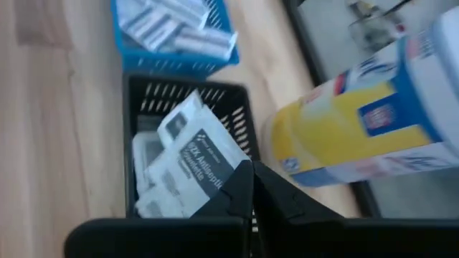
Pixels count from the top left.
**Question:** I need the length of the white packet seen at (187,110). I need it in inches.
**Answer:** about 2.1 in

